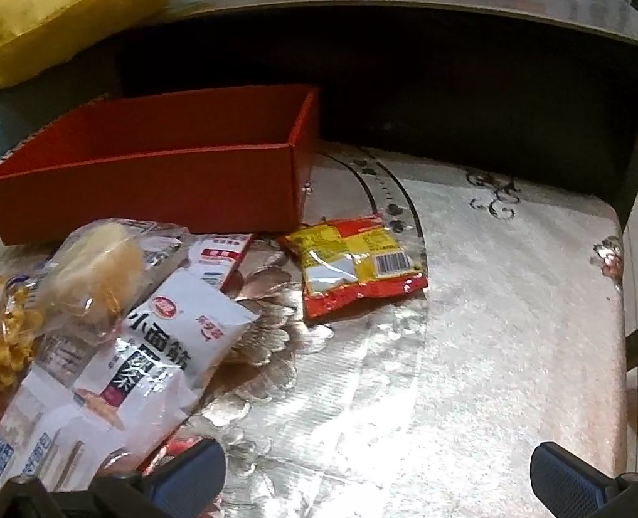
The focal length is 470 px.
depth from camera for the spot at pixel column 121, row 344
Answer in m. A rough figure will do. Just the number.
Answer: 0.24
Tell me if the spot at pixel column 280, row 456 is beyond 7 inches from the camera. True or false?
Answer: true
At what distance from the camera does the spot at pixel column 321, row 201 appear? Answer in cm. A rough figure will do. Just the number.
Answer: 39
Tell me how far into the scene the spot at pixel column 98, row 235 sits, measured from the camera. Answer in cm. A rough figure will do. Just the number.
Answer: 26
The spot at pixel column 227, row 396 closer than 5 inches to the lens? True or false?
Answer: false
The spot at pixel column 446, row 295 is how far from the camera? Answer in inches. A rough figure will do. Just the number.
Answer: 11
